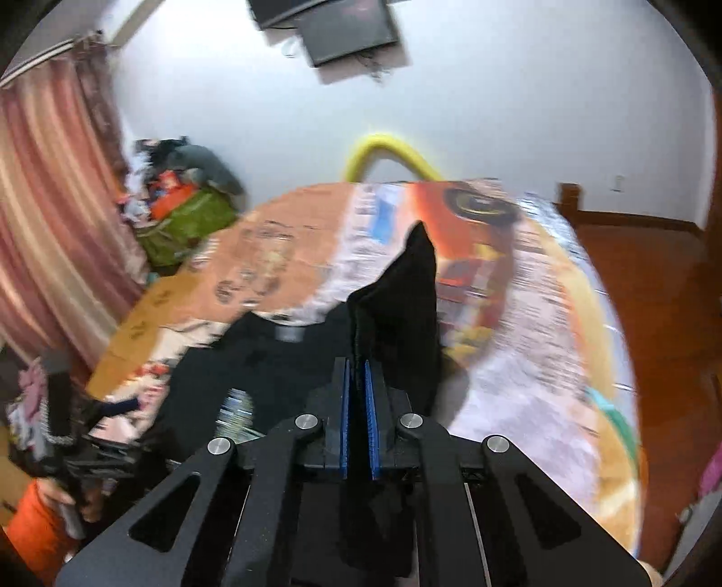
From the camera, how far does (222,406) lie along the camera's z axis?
0.274 meters

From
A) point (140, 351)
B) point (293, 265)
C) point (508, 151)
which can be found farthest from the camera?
point (508, 151)

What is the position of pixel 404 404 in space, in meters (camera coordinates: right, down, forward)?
(0.017, 0.035, 0.087)

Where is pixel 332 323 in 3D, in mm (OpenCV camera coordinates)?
(-25, 27, 323)

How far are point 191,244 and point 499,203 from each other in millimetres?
1209

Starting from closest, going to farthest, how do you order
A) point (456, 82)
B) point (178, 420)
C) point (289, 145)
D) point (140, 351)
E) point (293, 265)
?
point (178, 420) < point (293, 265) < point (140, 351) < point (456, 82) < point (289, 145)

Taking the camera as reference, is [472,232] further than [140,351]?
No

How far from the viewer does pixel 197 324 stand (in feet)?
1.727

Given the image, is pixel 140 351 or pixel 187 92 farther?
pixel 187 92

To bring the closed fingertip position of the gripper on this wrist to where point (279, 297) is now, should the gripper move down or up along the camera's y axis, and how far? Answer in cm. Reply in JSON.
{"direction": "up", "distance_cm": 4.2}

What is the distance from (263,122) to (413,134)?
760 mm

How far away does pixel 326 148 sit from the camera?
48.52 inches

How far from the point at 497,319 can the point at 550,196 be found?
1248mm

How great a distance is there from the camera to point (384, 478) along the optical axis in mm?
64

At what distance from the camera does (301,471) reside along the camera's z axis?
6.3cm

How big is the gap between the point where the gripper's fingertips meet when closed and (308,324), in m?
0.232

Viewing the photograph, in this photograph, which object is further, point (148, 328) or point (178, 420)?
point (148, 328)

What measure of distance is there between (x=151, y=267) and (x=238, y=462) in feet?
6.430

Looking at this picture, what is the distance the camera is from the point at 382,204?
553 millimetres

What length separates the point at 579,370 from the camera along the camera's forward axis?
17.8cm

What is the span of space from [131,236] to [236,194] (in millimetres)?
798

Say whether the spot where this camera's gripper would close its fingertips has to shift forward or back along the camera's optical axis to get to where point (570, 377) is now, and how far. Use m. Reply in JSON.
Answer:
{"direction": "forward", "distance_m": 0.045}

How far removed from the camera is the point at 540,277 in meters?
0.296

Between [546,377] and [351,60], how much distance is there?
130.6 cm

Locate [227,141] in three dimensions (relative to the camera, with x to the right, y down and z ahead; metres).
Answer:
(-0.722, -0.908, 1.283)

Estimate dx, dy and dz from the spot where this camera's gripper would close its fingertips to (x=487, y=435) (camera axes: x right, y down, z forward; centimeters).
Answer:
(10.2, 6.7, 4.9)

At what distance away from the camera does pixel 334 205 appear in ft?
2.003
